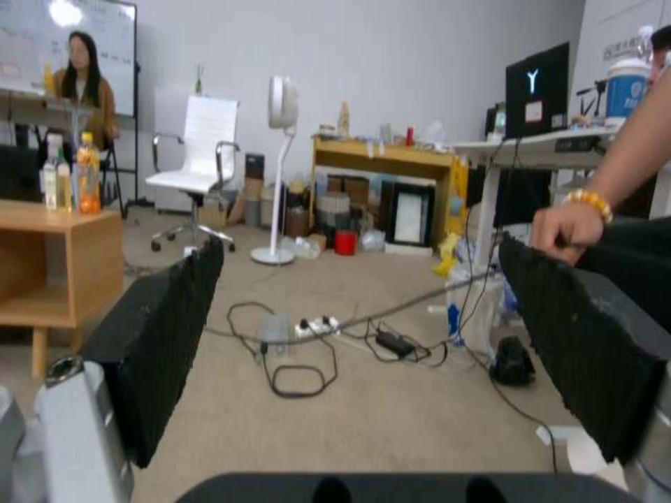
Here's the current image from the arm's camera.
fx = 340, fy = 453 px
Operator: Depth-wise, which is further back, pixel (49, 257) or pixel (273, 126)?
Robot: pixel (273, 126)
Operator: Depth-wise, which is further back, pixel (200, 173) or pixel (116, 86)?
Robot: pixel (116, 86)
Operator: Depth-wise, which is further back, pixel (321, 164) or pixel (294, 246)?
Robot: pixel (321, 164)
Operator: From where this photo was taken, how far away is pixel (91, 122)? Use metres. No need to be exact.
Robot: 2.7 m
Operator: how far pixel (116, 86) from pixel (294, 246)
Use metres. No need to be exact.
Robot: 2.6 m
